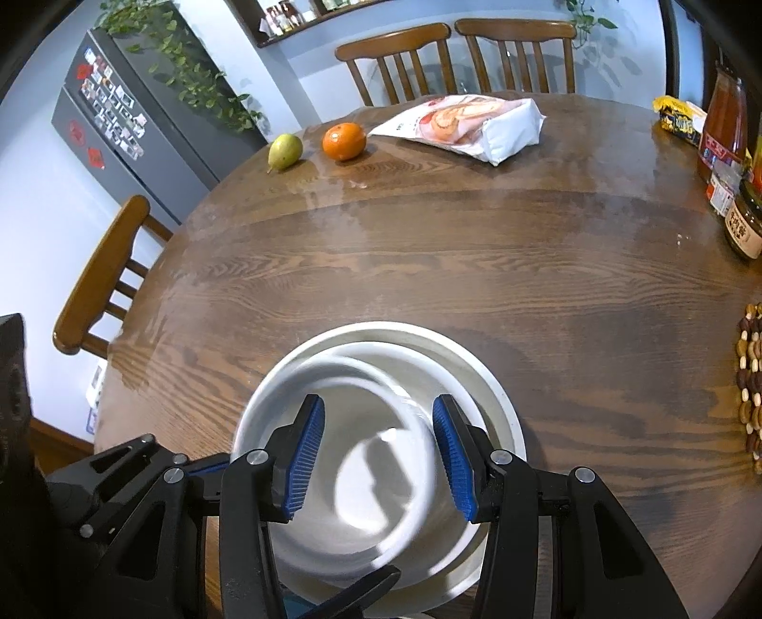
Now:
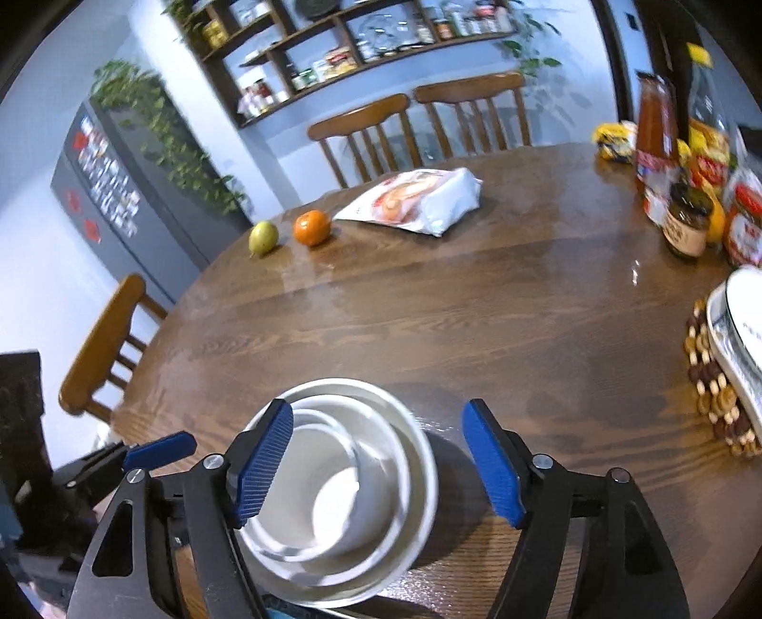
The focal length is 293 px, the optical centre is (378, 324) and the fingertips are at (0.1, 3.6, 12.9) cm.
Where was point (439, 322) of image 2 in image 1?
[498, 261]
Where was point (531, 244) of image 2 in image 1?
[596, 194]
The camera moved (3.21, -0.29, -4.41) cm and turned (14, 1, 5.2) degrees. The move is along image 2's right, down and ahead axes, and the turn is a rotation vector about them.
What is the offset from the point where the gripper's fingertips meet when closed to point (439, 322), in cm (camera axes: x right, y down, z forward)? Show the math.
Match in image 1: (498, 261)
Lens distortion: too large to triangulate
Estimated depth ≈ 26.0 cm
Right of the camera = (x - centre x) × depth / focal length = (439 - 378) × 26.0 / 293 = 5.4 cm
Down from the camera = (y - centre y) × depth / focal length = (322 - 324) × 26.0 / 293 = -0.2 cm
Offset = (right, down, depth) - fingertips = (5.4, -0.2, 26.0) - (0.1, 3.6, 12.9) = (5.3, -3.8, 13.1) cm
Would closing now pinch that exact spot? no
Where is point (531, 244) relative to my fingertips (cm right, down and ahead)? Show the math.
Match in image 1: (596, 194)
Lens distortion: too large to triangulate
Estimated depth ≈ 28.0 cm
Right of the camera ≈ 16.7 cm
Down from the camera ≈ -8.8 cm
Offset = (right, down, depth) - fingertips = (16.7, -8.8, 28.0) - (0.1, 3.6, 12.9) = (16.6, -12.4, 15.1) cm
Would closing now pinch that exact spot? no
